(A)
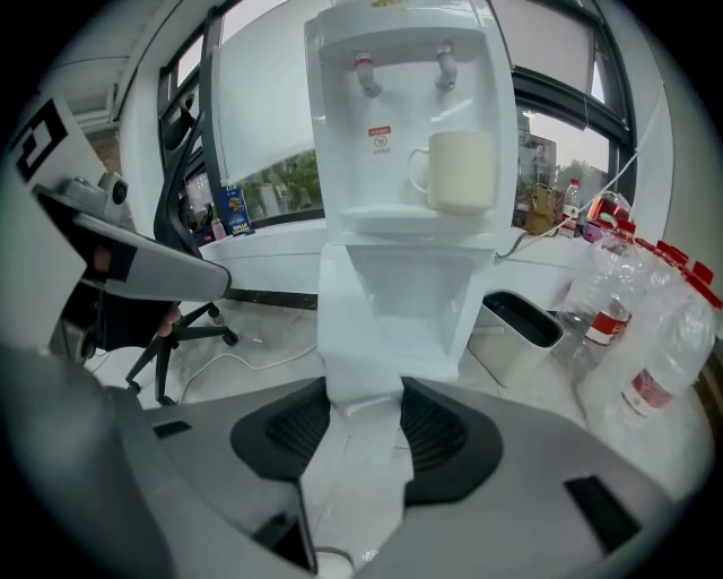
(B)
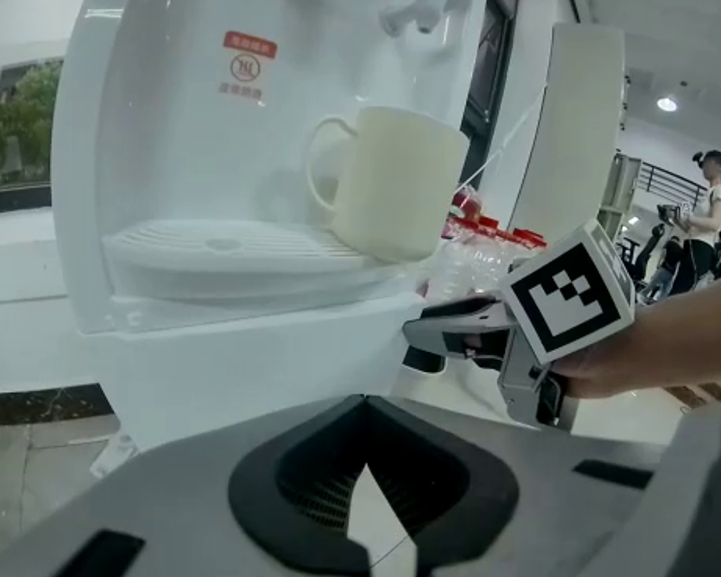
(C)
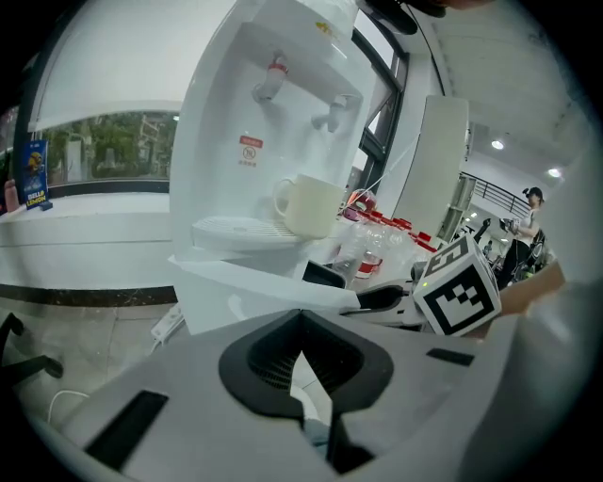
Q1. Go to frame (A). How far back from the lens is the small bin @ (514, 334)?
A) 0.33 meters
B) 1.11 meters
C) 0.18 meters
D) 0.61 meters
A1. A)

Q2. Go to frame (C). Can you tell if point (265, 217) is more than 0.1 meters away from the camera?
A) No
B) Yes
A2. B)

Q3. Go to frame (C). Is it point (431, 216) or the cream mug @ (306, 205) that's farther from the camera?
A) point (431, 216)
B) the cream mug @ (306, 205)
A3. A)

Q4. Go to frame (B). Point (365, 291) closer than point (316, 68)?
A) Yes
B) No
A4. B)

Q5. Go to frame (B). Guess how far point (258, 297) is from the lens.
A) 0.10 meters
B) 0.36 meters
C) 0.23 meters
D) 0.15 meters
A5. D)

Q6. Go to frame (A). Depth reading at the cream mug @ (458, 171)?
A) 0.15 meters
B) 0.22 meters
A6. A)

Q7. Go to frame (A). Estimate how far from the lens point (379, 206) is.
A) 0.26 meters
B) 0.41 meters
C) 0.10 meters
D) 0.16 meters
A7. A)

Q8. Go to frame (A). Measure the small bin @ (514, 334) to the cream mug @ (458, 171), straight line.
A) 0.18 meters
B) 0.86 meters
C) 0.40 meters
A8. C)

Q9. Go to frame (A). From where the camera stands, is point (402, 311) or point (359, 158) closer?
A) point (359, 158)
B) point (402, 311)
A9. A)

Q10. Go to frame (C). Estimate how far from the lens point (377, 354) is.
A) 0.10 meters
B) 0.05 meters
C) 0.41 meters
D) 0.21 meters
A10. B)

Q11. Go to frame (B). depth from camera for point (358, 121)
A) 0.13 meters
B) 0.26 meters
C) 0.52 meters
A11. A)

